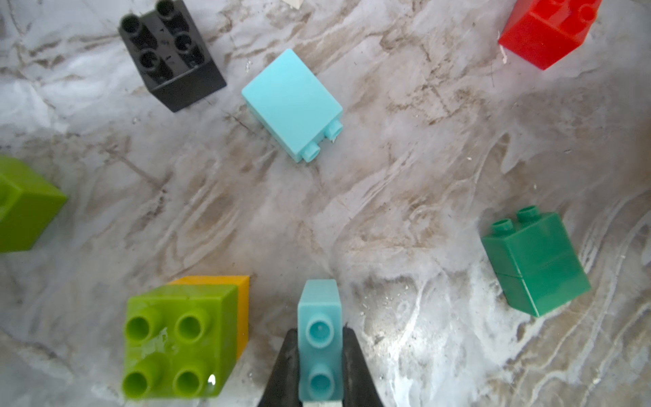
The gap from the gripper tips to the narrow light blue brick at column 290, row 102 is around ten centimetres.
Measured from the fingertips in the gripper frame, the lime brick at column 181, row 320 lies five centimetres left, three centimetres up and one centimetre back.
